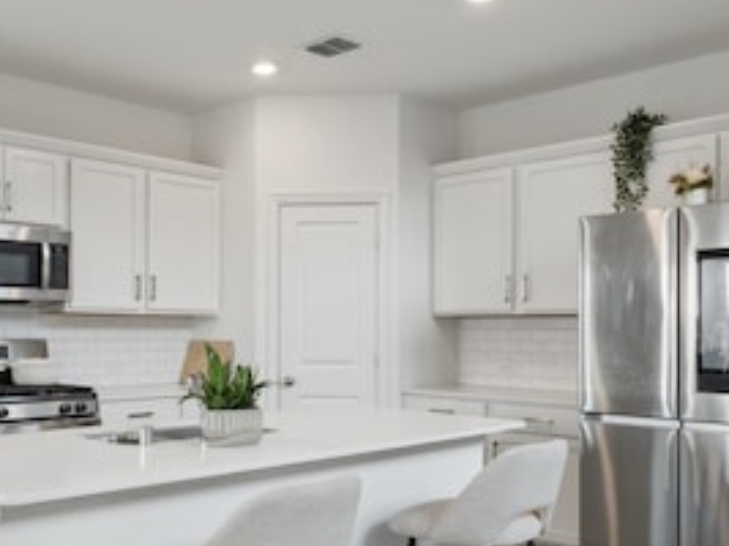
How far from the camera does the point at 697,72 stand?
16.3 feet

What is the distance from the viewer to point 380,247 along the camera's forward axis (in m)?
5.33

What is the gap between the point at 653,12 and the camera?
4.21 meters

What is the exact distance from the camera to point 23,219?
4421 millimetres

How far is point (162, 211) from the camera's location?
202 inches

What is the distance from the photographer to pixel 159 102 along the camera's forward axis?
540 centimetres

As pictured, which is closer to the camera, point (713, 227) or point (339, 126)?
point (713, 227)

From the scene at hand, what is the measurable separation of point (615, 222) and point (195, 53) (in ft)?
7.44

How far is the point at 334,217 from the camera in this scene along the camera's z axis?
534 centimetres

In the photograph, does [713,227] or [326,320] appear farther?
[326,320]

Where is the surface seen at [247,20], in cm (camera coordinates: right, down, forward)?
(-57, -118, 405)

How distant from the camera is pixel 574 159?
5040 mm

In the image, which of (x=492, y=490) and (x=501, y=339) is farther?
(x=501, y=339)

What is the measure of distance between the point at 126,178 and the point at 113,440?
104 inches

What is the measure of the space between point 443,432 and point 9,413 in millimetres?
2163

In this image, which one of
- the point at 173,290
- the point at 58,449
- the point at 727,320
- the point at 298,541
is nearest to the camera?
the point at 298,541

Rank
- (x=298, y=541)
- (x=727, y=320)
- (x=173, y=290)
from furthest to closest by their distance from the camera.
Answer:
(x=173, y=290) → (x=727, y=320) → (x=298, y=541)

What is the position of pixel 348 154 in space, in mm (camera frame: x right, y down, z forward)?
(-127, -725, 5357)

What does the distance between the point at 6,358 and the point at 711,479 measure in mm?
3556

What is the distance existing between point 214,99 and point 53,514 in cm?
379

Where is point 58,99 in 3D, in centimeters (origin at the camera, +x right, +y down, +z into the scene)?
(-185, -104, 499)

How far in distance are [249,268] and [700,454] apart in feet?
8.78

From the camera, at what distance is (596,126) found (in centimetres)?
532
